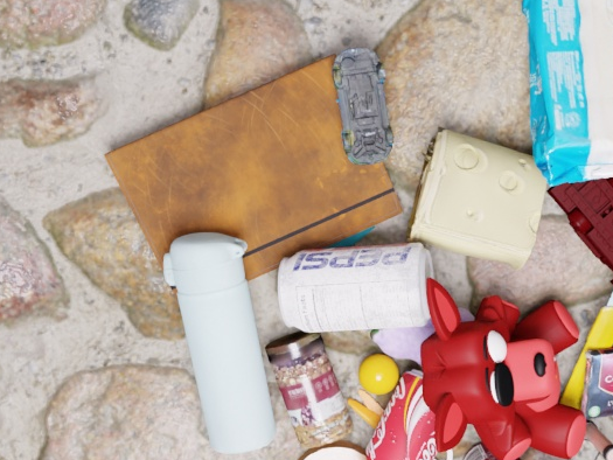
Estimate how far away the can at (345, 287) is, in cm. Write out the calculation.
Edges: (277, 286), (432, 277)
Physical size ~ 14.5 cm
Size in the image = sqrt((432 - 277)**2 + (286 - 277)**2) = 155 px
Focal length ~ 1070 px
Distance = focal length * physical size / size in the image = 1070 * 14.5 / 155 = 100.1 cm
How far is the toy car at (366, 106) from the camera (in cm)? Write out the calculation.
Edges: (355, 47), (370, 164)
Physical size ~ 10.8 cm
Size in the image = sqrt((370 - 355)**2 + (164 - 47)**2) = 118 px
Distance = focal length * physical size / size in the image = 1070 * 10.8 / 118 = 97.9 cm
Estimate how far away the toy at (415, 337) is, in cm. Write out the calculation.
Edges: (374, 344), (473, 318)
Physical size ~ 10.1 cm
Size in the image = sqrt((473 - 374)**2 + (344 - 318)**2) = 102 px
Distance = focal length * physical size / size in the image = 1070 * 10.1 / 102 = 106.0 cm
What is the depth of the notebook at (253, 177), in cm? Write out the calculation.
Edges: (138, 226), (388, 117)
Physical size ~ 25.8 cm
Size in the image = sqrt((388 - 138)**2 + (226 - 117)**2) = 273 px
Distance = focal length * physical size / size in the image = 1070 * 25.8 / 273 = 101.1 cm
